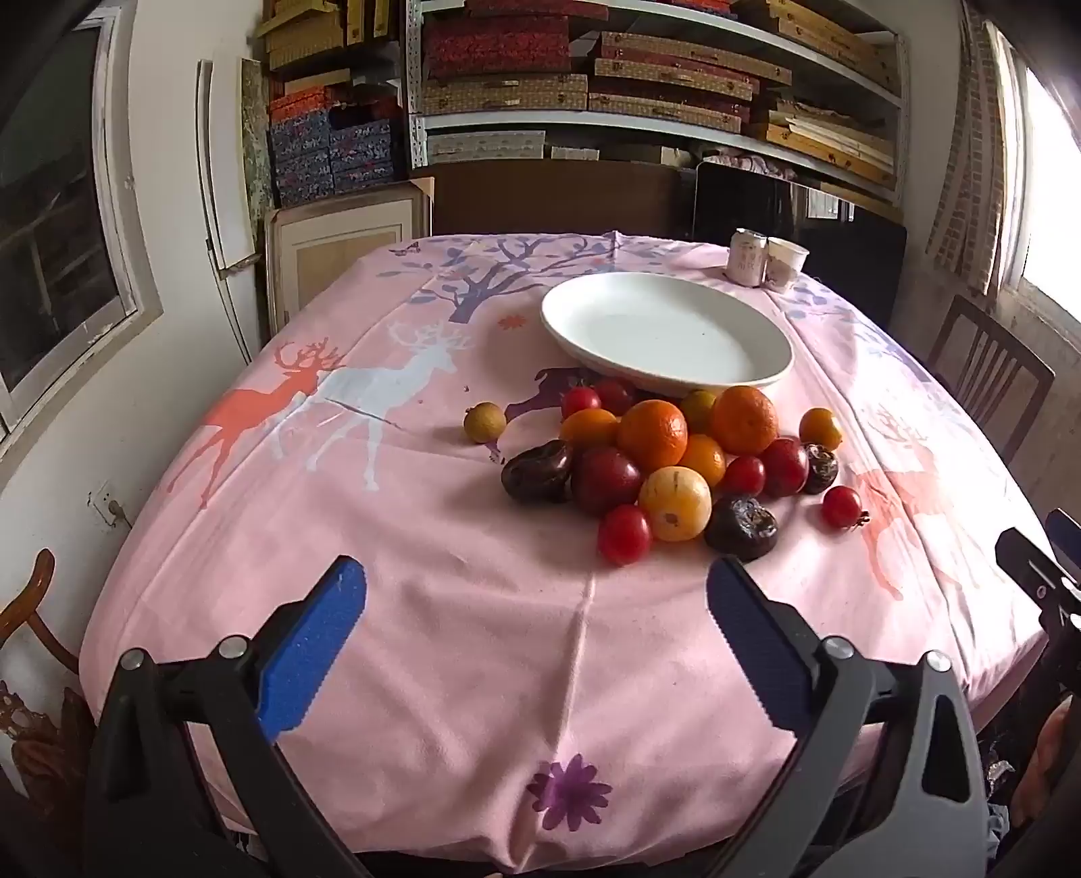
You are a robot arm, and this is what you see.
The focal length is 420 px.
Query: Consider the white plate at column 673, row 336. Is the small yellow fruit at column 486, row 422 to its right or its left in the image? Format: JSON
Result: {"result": "left"}
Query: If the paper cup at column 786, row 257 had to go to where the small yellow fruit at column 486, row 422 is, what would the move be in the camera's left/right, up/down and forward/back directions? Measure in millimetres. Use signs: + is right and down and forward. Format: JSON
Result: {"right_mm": -441, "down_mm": 289, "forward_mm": -252}
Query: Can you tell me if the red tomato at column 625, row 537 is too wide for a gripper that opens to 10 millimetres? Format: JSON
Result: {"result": true}
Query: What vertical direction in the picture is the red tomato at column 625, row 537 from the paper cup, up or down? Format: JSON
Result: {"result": "down"}
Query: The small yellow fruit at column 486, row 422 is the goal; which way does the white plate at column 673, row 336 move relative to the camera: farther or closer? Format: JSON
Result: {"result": "closer"}
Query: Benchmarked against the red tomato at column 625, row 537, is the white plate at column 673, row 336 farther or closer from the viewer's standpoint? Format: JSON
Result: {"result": "farther"}
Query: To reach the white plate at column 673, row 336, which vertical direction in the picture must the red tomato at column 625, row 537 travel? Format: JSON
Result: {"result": "up"}
